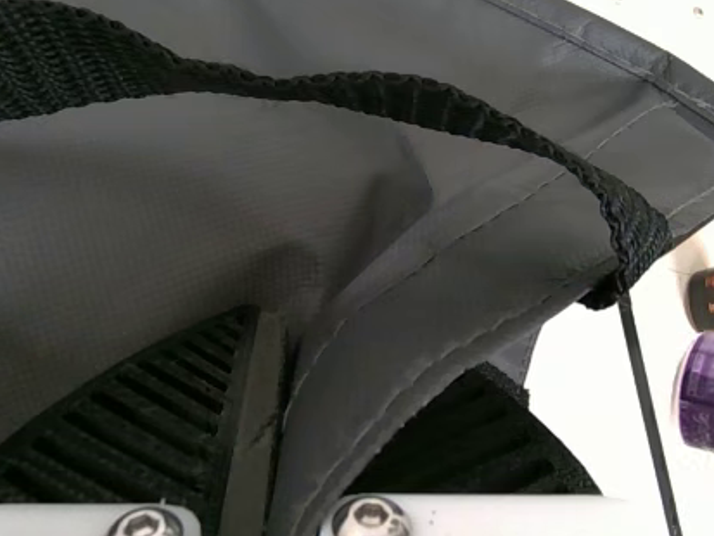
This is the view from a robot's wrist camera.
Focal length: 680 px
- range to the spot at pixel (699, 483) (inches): 22.1
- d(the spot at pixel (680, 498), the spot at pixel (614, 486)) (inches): 3.3
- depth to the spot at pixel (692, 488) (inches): 21.9
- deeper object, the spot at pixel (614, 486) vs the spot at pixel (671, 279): spot at pixel (671, 279)
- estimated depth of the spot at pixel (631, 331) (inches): 21.5
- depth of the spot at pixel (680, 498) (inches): 21.5
